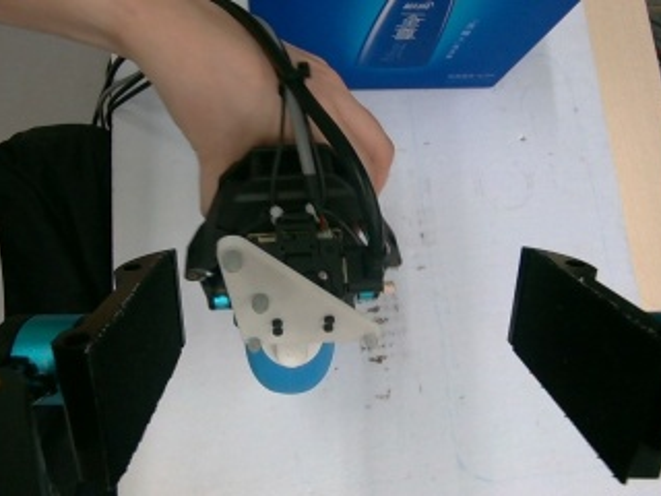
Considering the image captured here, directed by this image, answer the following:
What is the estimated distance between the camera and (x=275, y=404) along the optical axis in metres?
0.402

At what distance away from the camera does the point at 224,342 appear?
40.4cm

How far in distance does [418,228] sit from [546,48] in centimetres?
24.4

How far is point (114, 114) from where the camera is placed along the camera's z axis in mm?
421

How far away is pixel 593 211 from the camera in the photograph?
46.7 centimetres

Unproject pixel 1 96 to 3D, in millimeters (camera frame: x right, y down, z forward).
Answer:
(-853, -394, 1096)

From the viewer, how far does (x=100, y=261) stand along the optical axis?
0.440 metres

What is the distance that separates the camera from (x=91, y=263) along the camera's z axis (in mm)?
437

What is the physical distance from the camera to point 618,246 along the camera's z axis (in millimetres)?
464

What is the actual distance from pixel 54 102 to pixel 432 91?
1064 mm

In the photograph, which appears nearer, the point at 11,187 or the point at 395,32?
the point at 395,32

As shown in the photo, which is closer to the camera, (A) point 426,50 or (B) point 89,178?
(A) point 426,50

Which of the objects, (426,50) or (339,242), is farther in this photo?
(426,50)

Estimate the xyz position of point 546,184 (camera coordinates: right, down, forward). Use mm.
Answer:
(215, -63, 465)

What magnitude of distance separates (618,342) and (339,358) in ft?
1.154

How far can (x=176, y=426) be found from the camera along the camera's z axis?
38.8 centimetres

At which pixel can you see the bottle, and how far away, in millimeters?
(286,375), 241 millimeters

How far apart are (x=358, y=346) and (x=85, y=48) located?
117.3 cm
